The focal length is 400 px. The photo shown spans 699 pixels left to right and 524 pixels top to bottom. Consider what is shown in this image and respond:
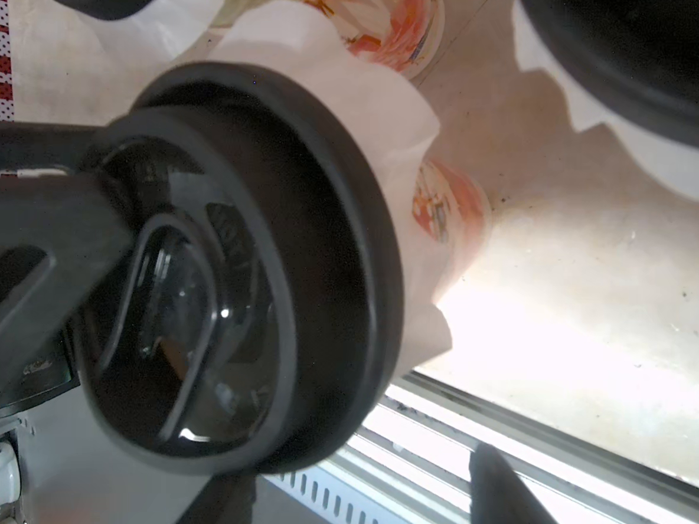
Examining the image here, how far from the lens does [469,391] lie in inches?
9.54

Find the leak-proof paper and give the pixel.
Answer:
[400, 110]

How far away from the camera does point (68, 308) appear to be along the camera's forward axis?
8.4 centimetres

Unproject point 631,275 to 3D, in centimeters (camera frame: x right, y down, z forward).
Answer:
(13.9, 0.6, 19.2)

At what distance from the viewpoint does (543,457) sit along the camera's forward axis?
227mm

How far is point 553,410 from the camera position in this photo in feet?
0.724

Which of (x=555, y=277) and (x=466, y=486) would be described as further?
(x=466, y=486)

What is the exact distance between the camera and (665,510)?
0.202 meters

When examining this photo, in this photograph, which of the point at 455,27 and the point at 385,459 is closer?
the point at 455,27

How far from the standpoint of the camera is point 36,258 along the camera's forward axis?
8.3 centimetres

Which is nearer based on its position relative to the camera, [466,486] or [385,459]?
[466,486]

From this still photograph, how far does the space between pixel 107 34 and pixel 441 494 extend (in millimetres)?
283

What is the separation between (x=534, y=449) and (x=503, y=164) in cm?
15.3

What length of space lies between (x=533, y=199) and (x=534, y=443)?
0.130m

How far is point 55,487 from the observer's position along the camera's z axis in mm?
545

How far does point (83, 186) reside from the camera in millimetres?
79

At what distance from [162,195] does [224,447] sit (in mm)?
50

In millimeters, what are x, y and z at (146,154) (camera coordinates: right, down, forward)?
(-42, -21, 82)
